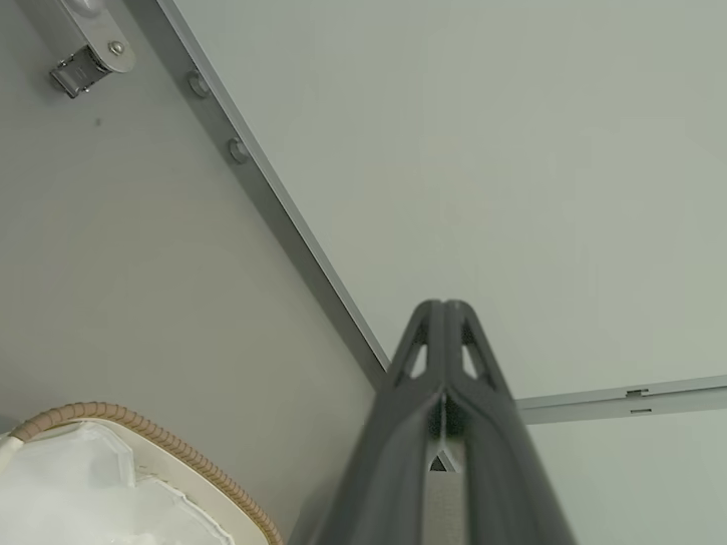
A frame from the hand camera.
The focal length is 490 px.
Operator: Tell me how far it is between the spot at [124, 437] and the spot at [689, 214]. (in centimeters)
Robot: ~63 cm.
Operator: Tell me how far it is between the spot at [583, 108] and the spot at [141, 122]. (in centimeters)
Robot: ~52 cm.
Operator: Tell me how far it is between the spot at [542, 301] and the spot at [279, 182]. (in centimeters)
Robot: ~41 cm.
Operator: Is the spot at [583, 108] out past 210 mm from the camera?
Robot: Yes.
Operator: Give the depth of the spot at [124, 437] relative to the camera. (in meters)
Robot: ~0.39 m.
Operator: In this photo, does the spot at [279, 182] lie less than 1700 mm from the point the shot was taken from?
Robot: Yes.
